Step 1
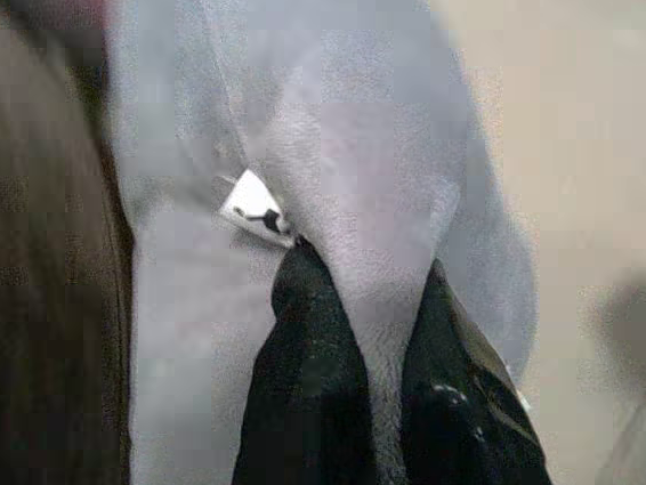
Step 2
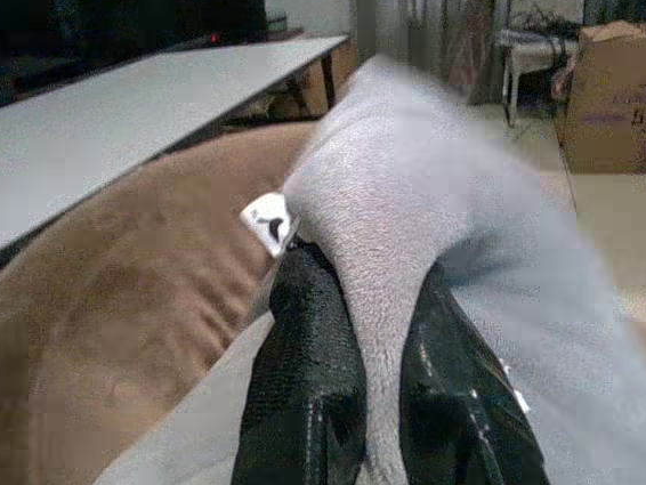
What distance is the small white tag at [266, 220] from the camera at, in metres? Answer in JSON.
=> {"result_m": 0.554}
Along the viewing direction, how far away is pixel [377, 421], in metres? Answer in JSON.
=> {"result_m": 0.063}
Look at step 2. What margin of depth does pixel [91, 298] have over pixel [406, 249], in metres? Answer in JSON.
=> {"result_m": 0.330}
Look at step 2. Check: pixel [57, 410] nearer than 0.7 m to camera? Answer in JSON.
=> {"result": true}
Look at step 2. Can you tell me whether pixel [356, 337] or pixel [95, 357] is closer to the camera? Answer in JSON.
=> {"result": "pixel [356, 337]"}
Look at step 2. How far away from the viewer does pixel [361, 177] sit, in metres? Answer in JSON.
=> {"result_m": 0.078}
